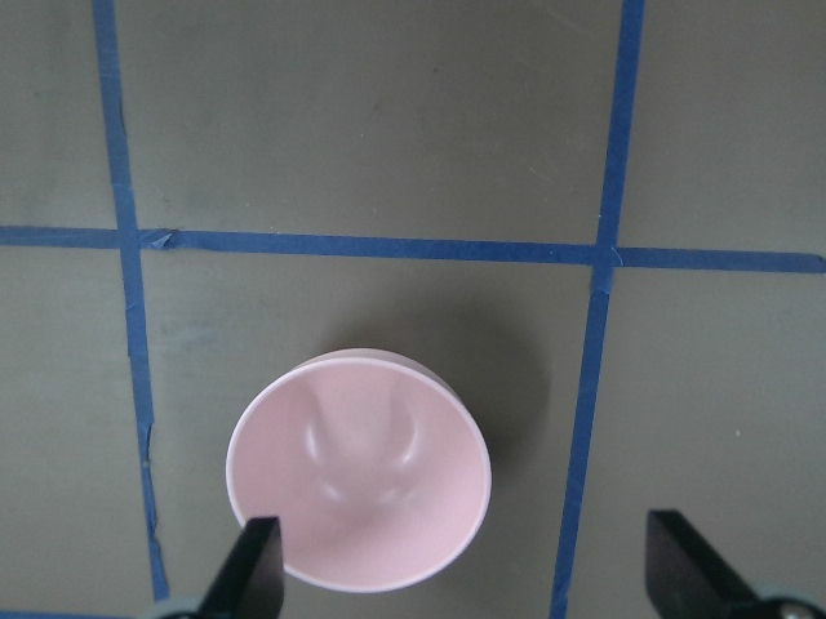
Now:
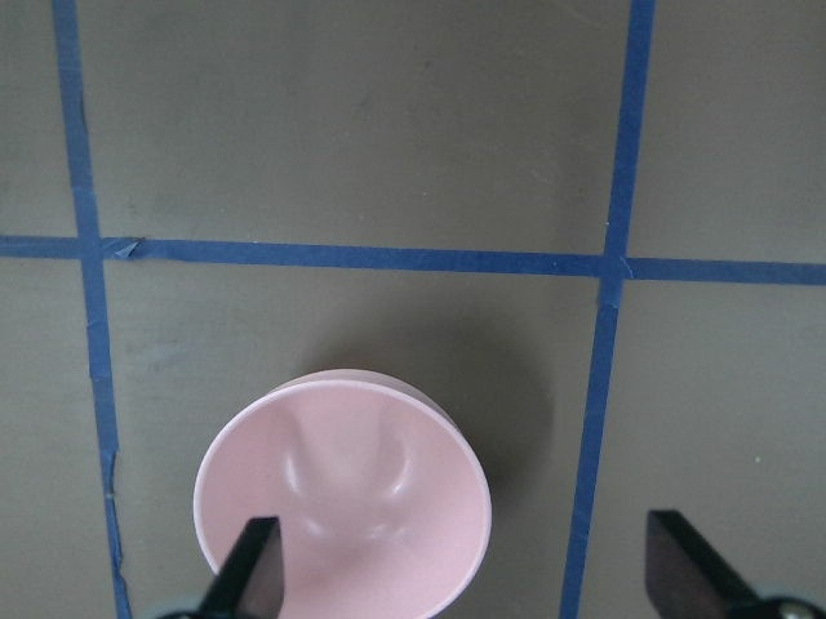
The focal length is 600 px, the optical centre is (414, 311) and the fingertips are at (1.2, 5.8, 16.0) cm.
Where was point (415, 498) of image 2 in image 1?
[423, 466]
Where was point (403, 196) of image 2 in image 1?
[412, 191]
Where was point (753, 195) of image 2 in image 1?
[735, 189]
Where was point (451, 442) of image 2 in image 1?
[455, 415]
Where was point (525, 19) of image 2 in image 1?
[524, 30]
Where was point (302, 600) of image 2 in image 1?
[321, 558]
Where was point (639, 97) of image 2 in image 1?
[629, 99]
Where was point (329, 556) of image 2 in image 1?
[345, 518]
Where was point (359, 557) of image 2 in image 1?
[372, 520]
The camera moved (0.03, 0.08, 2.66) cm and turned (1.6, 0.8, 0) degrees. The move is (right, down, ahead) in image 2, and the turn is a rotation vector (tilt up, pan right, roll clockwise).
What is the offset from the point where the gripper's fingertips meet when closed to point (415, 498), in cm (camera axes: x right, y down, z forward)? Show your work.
In image 1: (423, 466)
Lens distortion: small
With the camera's turn undone = (423, 466) rotated by (-1.6, -0.8, 0) degrees = (415, 484)
Parallax in y = 484 − 498 = -14 px
Pixels from centre = 484 − 311 = 173 px
Depth = (focal length × move down − pixels from centre × move ahead) / parallax = (600 × 0.08 − 173 × 2.66) / (-14) = (48 − 460.18) / (-14) = -412.18 / (-14) = 29.4 cm
Right of the camera = (x − centre x) × depth / focal length = (415 − 414) × 29.4 / 600 = 0.0 cm
Down from the camera = (y − centre y) × depth / focal length = (498 − 311) × 29.4 / 600 = 9.2 cm
Offset = (right, down, depth) − fingertips = (0.0, 9.2, 29.4) − (1.2, 5.8, 16.0) = (-1.2, 3.4, 13.4) cm
Between the fingers? no
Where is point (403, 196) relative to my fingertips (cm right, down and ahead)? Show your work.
In image 1: (412, 191)
Lens distortion: small
With the camera's turn undone = (412, 191) rotated by (-1.6, -0.8, 0) degrees = (404, 208)
Parallax in y = 208 − 196 = 12 px
Pixels from centre = 208 − 311 = -103 px
Depth = (focal length × move down − pixels from centre × move ahead) / parallax = (600 × 0.08 − (-103) × 2.66) / 12 = (48 − (-273.98)) / 12 = 321.98 / 12 = 26.8 cm
Right of the camera = (x − centre x) × depth / focal length = (403 − 414) × 26.8 / 600 = -0.5 cm
Down from the camera = (y − centre y) × depth / focal length = (196 − 311) × 26.8 / 600 = -5.1 cm
Offset = (right, down, depth) − fingertips = (-0.5, -5.1, 26.8) − (1.2, 5.8, 16.0) = (-1.7, -10.9, 10.8) cm
Between the fingers? no
